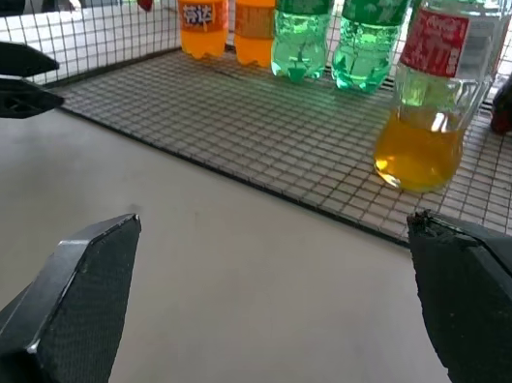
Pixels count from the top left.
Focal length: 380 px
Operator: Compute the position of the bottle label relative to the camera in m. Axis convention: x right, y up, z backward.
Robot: -0.042, 0.207, -0.459
